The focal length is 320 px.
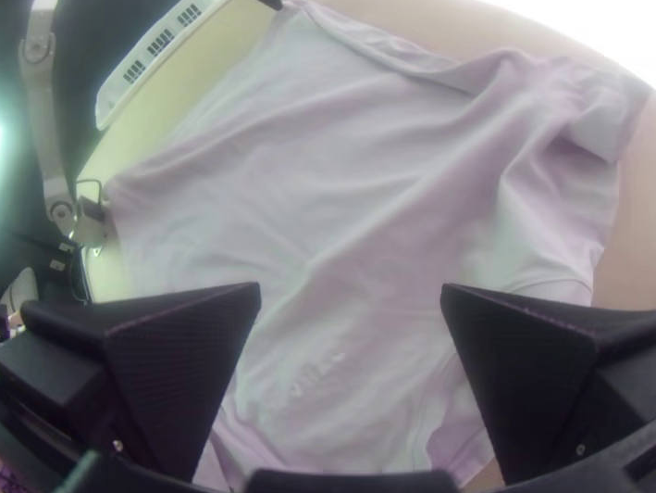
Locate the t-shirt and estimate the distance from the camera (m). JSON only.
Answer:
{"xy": [352, 202], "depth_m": 0.301}

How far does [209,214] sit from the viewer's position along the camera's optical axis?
369 millimetres

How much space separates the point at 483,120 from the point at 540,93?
7.3 centimetres

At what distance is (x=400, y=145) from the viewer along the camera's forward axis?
298 millimetres

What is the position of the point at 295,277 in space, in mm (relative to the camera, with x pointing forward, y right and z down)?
(303, -31, 30)

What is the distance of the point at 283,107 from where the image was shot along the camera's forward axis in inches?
14.69

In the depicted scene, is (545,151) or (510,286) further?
(545,151)

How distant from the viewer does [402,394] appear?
239 mm

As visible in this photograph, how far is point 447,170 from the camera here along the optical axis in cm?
25.7

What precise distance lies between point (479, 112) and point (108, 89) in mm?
1121

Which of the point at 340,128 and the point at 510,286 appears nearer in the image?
the point at 510,286

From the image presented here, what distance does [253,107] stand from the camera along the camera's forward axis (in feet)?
1.297

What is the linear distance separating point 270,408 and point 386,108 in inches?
12.49

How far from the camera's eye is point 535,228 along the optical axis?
0.195 metres

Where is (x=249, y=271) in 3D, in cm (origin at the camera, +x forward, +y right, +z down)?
(32.5, -8.2, 2.6)

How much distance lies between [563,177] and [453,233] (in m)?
0.120

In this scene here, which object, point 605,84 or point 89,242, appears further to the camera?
point 89,242

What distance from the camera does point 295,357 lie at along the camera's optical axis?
0.264 metres
